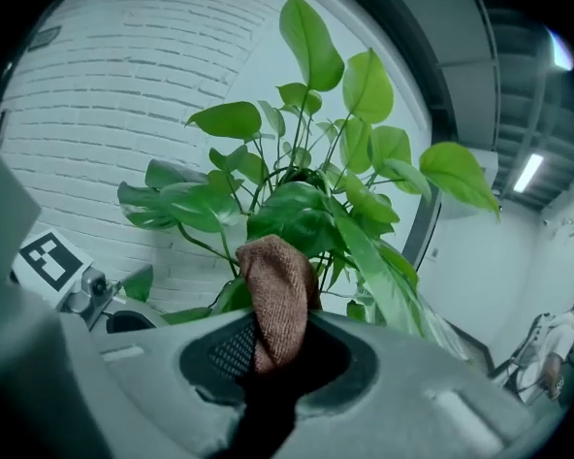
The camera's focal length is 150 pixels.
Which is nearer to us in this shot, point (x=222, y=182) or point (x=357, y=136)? Between point (x=222, y=182) and point (x=357, y=136), the one that comes first in depth is point (x=357, y=136).
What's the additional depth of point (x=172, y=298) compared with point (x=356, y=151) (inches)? Along the optical axis, point (x=172, y=298) is offset behind point (x=356, y=151) by 8.7 inches.
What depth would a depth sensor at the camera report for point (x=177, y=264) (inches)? The distance between the lens and point (x=177, y=264) is 19.1 inches.
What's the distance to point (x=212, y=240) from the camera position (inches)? The distance between the lens and point (x=212, y=240) is 20.8 inches.
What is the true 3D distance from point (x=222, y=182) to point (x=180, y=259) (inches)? The straight-line distance between point (x=222, y=182) and point (x=180, y=259) is 14.7 inches.
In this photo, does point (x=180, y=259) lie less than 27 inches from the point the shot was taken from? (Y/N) Y
